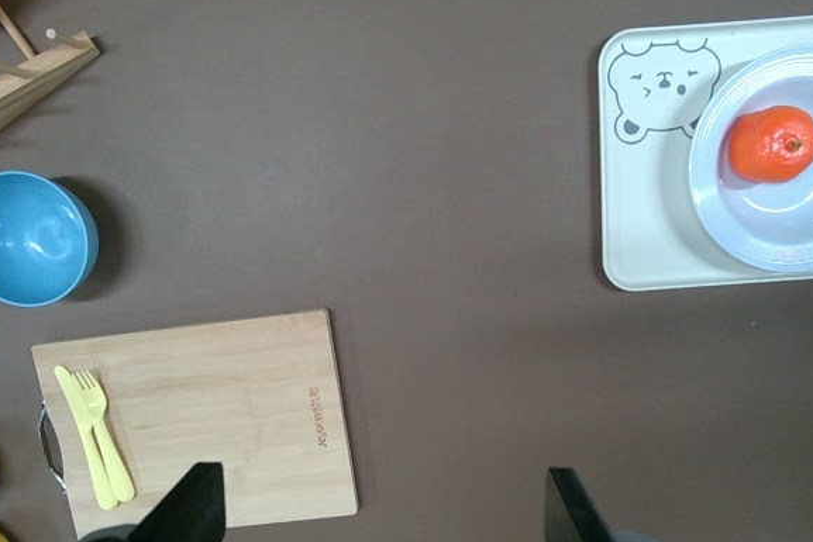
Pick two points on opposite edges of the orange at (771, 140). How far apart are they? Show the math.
Real size: about 7.1 cm
Opposite edges: (771, 107), (771, 182)
Size in pixels = 182 - 107 = 75 px
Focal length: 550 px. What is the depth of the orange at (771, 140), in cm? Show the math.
Depth = focal length * real size / size in pixels = 550 * 7.1 / 75 = 52.1 cm
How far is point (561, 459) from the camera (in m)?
0.619
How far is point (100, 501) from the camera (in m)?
0.609
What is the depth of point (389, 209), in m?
0.580
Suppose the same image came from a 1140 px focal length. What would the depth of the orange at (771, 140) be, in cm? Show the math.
Depth = focal length * real size / size in pixels = 1140 * 7.1 / 75 = 107.9 cm
